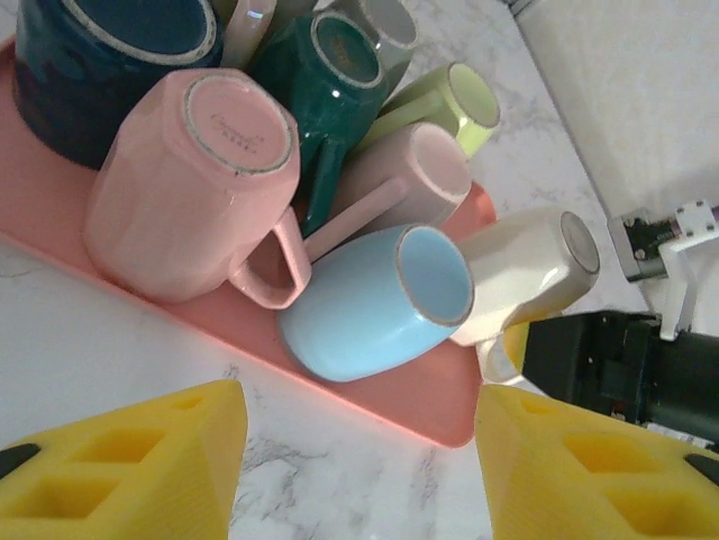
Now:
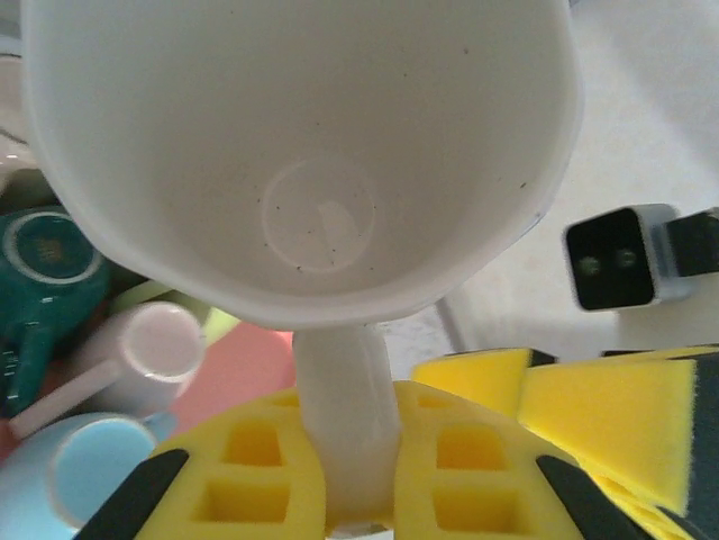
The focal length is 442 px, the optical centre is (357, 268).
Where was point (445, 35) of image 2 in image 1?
out of view
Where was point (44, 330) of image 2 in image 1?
[340, 141]
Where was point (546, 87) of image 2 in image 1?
out of view
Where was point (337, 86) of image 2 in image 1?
out of view
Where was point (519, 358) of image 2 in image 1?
out of view
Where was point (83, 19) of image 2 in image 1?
out of view
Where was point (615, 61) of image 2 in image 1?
out of view
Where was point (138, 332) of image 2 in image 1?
[421, 148]
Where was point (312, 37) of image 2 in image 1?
out of view
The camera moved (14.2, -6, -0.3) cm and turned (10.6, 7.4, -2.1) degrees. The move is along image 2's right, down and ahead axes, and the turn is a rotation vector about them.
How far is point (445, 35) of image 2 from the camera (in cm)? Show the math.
In image 1: out of view, so can't triangulate
Depth by eye ≈ 9.1 cm
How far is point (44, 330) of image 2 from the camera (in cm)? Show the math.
In image 1: (340, 141)
Lens distortion: small
Corrected for the turn = (340, 141) rotated by (-10.6, -7.4, 2.1) degrees = (287, 223)
Disparity in x = 287 - 44 = 243 px
Pixels from centre = 287 - 357 = -70 px
Depth = (focal length * move right - pixels from centre * move ahead) / disparity = (442 * 14.2 - (-70) * (-0.3)) / 243 = (6276.4 - 21) / 243 = 6255.4 / 243 = 25.7 cm
